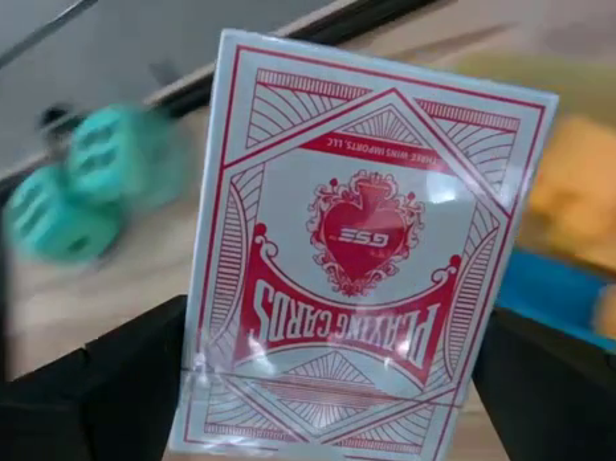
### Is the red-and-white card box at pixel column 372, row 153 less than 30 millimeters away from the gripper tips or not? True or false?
false

